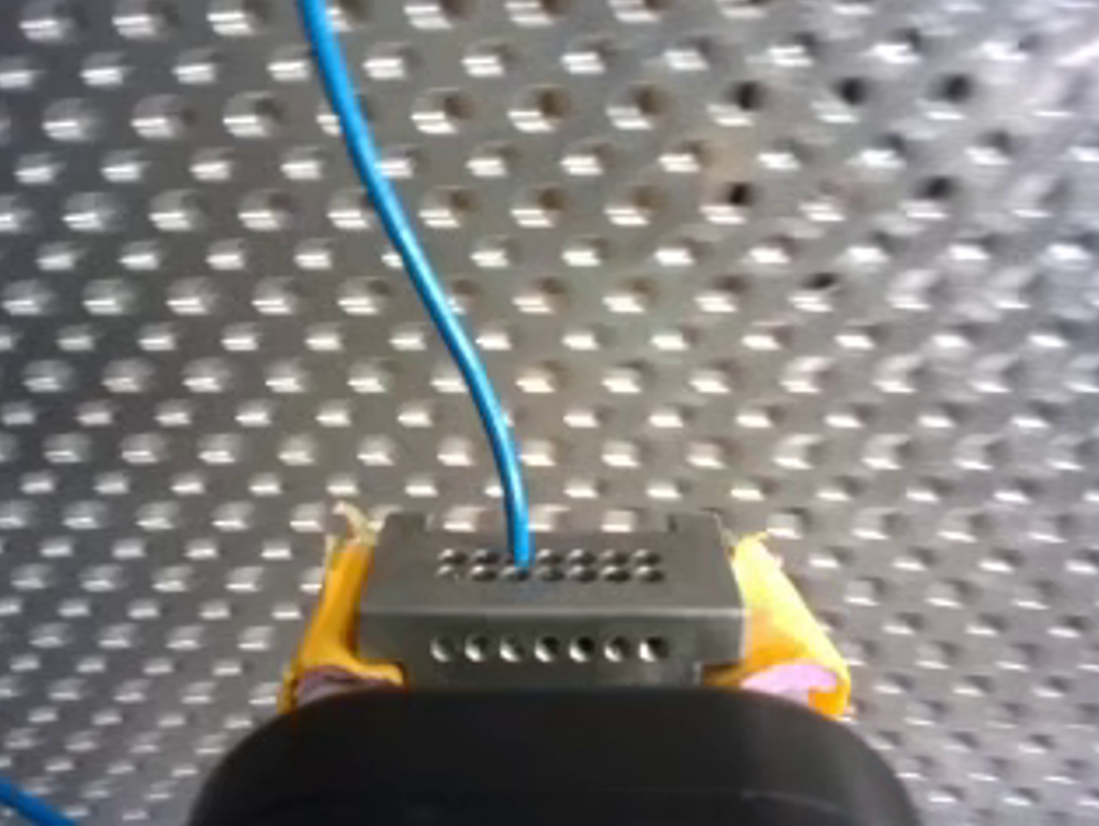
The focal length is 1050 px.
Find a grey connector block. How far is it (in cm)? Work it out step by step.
Position in the image: (617, 614)
Edges: (362, 602), (740, 602)
Size in the image = 740 - 362 = 378 px
Real size ~ 4.1 cm
Distance = focal length * real size / size in the image = 1050 * 4.1 / 378 = 11.4 cm
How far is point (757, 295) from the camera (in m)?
0.228
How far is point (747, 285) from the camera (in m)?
0.227
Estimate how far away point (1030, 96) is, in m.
0.204
